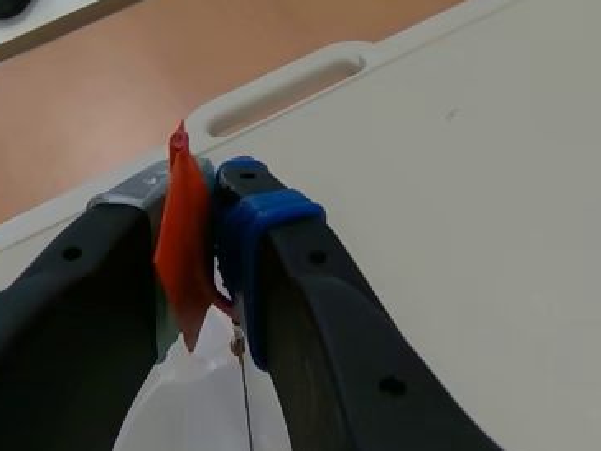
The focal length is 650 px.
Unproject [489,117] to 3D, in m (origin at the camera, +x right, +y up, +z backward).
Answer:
(0.102, 0.059, -0.349)

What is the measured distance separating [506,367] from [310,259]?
213 mm

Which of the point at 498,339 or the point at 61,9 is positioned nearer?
the point at 498,339

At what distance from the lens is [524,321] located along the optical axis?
29.0 cm

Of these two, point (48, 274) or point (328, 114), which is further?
point (328, 114)

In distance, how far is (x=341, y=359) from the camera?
71 millimetres

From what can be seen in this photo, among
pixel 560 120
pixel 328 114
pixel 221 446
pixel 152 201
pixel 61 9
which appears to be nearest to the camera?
pixel 152 201

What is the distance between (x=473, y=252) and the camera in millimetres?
310

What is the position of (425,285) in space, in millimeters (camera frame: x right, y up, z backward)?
(58, -27, -306)

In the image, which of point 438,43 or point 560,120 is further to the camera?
point 438,43

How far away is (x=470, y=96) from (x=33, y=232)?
253 mm

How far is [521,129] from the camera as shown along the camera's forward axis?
342mm

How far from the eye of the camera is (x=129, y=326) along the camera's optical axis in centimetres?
10.0

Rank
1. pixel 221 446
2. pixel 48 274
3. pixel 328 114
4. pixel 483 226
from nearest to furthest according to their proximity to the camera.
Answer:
1. pixel 48 274
2. pixel 221 446
3. pixel 483 226
4. pixel 328 114

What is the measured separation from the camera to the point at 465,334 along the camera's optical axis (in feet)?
0.953

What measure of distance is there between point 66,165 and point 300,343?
2.088ft

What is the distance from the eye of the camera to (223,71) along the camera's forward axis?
2.316 feet

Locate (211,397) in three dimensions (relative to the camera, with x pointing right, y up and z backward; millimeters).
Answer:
(-40, -75, -291)

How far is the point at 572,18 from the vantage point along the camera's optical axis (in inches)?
14.78

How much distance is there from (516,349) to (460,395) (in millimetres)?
32

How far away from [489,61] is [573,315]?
0.156 metres

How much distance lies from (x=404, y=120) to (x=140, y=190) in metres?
0.266

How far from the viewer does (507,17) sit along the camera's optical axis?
384 mm
